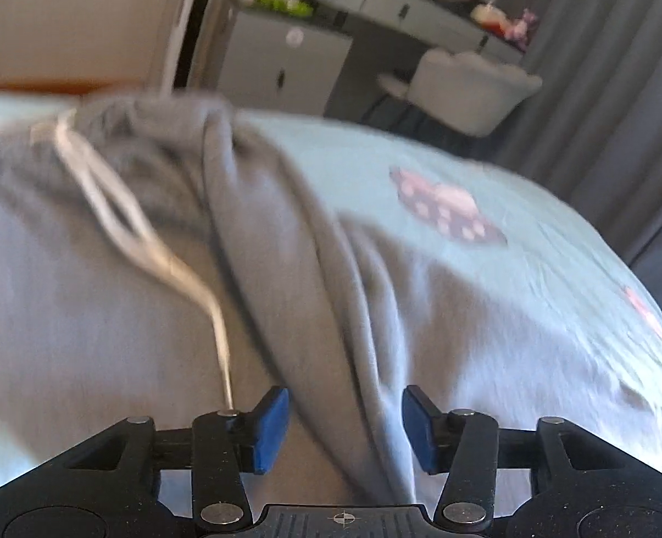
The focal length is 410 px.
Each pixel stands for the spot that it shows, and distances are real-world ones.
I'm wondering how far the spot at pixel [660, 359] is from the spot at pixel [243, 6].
The vector from the spot at pixel [243, 6] to the spot at pixel [660, 359] has a length of 1.47 metres.

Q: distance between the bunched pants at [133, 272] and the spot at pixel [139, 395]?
distance from the bunched pants at [133, 272] to the spot at pixel [139, 395] is roughly 0.07 metres

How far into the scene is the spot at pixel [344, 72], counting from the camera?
The estimated depth of the spot at pixel [344, 72] from the camera is 1.52 metres.

